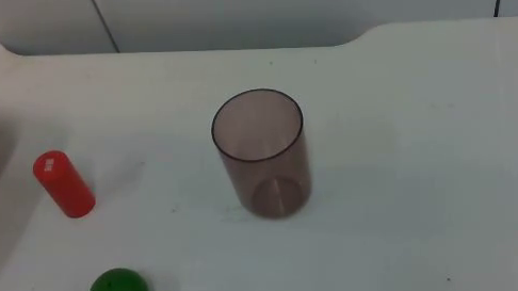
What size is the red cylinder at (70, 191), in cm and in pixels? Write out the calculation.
Actual size ≈ 6.6 cm
Edges: (42, 154), (87, 212)
Size in the image = sqrt((87 - 42)^2 + (212 - 154)^2) = 73 px
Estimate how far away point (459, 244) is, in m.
0.520
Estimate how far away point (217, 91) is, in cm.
65.1
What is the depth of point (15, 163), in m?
0.626
